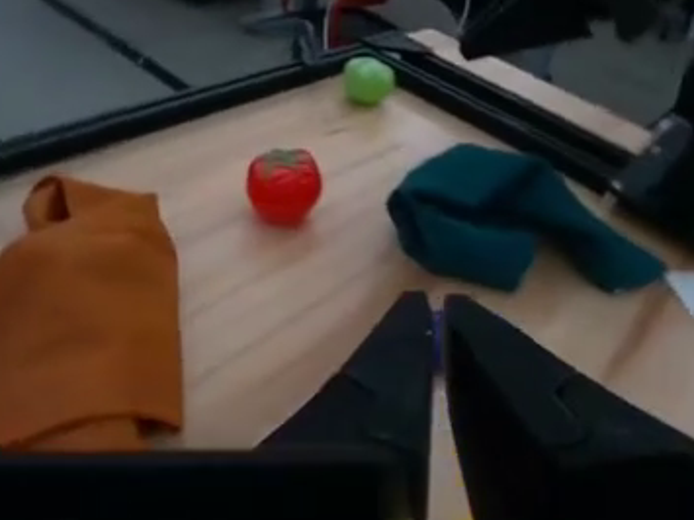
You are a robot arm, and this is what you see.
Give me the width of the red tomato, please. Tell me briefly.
Just about 5.2cm.
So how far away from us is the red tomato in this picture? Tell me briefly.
Around 44.2cm.
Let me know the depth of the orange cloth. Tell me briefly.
Depth: 30.4cm.
